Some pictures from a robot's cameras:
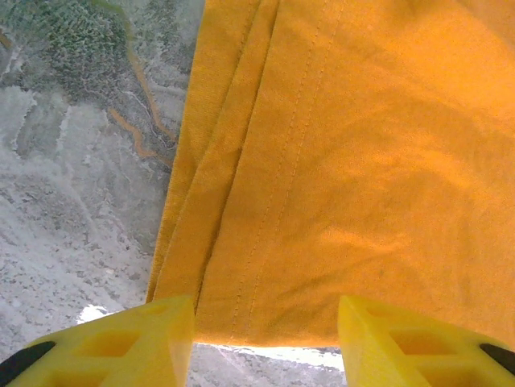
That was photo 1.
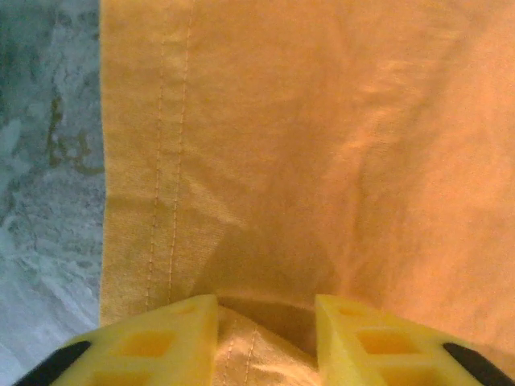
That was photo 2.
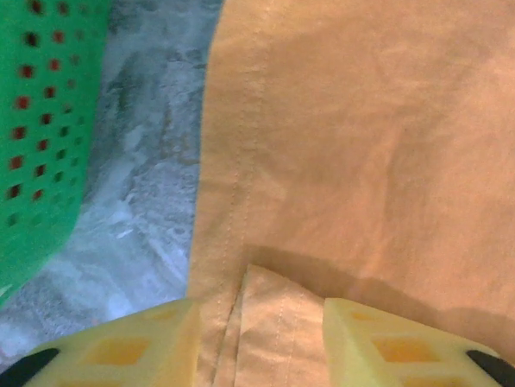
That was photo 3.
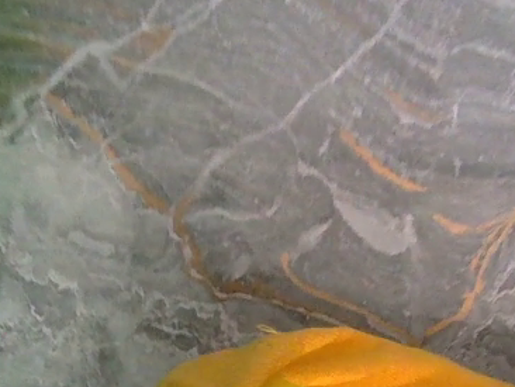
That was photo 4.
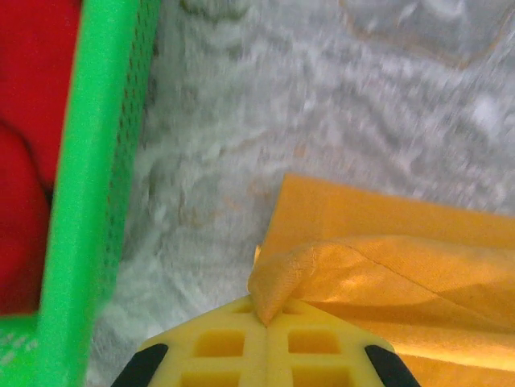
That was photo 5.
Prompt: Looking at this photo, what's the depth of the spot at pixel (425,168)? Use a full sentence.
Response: The scene depth at the spot at pixel (425,168) is 18.4 centimetres.

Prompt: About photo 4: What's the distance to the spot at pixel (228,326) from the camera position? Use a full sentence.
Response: The spot at pixel (228,326) is at a depth of 16.2 centimetres.

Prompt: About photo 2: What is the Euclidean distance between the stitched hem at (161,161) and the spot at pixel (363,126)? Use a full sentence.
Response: Measured point to point, the stitched hem at (161,161) and the spot at pixel (363,126) are 6.1 centimetres apart.

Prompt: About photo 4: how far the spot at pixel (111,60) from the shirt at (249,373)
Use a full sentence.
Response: Going straight from the spot at pixel (111,60) to the shirt at (249,373) covers 10.8 centimetres.

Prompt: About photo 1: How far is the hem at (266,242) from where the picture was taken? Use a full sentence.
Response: The distance between the camera and the hem at (266,242) comes out to 12.0 centimetres.

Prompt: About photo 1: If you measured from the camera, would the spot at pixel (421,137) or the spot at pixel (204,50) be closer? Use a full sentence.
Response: Comparing how far the spot at pixel (421,137) and the spot at pixel (204,50) are from the camera, the nearer is the spot at pixel (204,50).

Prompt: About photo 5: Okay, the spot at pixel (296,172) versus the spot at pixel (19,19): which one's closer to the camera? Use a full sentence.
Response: Of the spot at pixel (296,172) and the spot at pixel (19,19), nearest the camera position is the spot at pixel (19,19).

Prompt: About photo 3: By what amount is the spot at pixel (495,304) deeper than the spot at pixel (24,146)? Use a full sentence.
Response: Along the viewing axis, the spot at pixel (495,304) lies beyond the spot at pixel (24,146) by 4.7 centimetres.

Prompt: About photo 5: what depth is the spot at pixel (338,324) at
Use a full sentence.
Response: Along the camera's viewing axis, the spot at pixel (338,324) is 7.1 centimetres out.

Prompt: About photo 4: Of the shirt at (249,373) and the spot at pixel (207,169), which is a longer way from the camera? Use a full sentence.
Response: Of the shirt at (249,373) and the spot at pixel (207,169), the more distant from the viewpoint is the spot at pixel (207,169).

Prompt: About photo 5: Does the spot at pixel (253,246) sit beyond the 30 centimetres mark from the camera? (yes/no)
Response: no

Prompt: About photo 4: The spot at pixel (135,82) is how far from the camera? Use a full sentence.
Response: The range from the camera to the spot at pixel (135,82) is 16.0 centimetres.

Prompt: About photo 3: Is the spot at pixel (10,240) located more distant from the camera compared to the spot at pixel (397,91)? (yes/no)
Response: no

